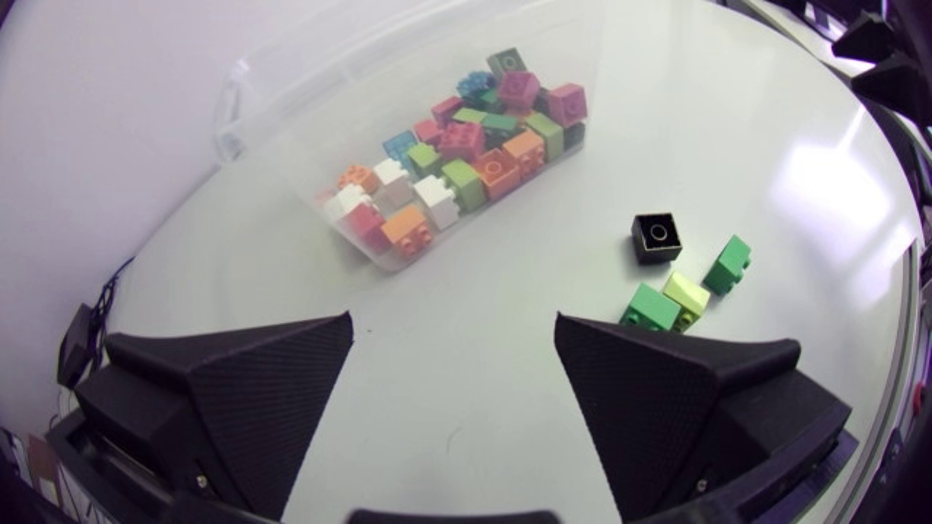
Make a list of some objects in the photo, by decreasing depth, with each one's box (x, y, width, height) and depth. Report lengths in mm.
orange toy block: [502, 130, 43, 50]; 256 mm
red toy block: [473, 148, 48, 51]; 255 mm
lime green toy block: [524, 112, 40, 51]; 247 mm
red toy block: [548, 83, 39, 45]; 241 mm
orange toy block: [382, 205, 51, 53]; 239 mm
green toy block: [441, 159, 45, 54]; 238 mm
white toy block: [414, 175, 45, 55]; 225 mm
red toy block: [437, 122, 48, 41]; 208 mm
red toy block: [345, 204, 47, 49]; 206 mm
red toy block: [497, 71, 43, 38]; 200 mm
lime green toy block: [408, 143, 33, 36]; 200 mm
white toy block: [373, 159, 41, 48]; 194 mm
lime green toy block: [453, 108, 35, 16]; 193 mm
red toy block: [415, 119, 28, 28]; 184 mm
red toy block: [431, 96, 32, 32]; 179 mm
orange toy block: [338, 164, 41, 31]; 178 mm
green toy block: [619, 284, 63, 46]; 170 mm
clear plastic bin: [214, 0, 390, 271]; 170 mm
green toy block: [703, 236, 47, 59]; 165 mm
lime green toy block: [663, 271, 48, 61]; 163 mm

